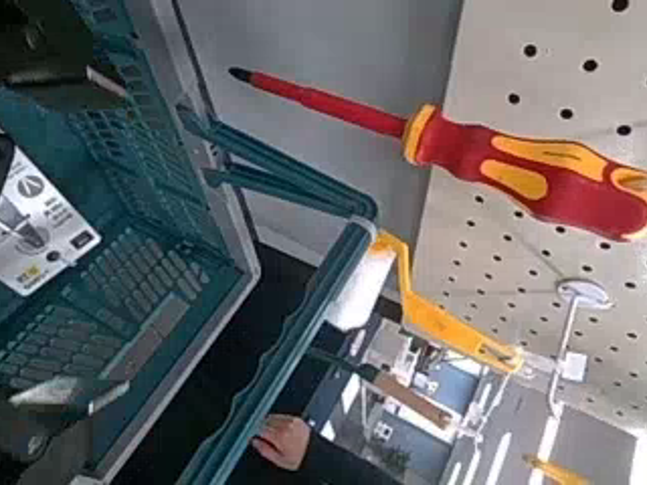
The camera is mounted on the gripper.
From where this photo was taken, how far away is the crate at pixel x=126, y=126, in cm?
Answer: Looks like 28.9 centimeters.
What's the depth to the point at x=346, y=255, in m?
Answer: It's 0.209 meters away.
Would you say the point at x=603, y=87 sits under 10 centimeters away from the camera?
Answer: No
